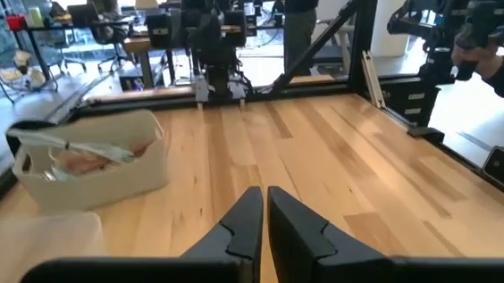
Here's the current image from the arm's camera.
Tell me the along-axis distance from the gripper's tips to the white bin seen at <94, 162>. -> 30.6 cm
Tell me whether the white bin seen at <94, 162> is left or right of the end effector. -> left
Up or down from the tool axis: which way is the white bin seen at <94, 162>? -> down
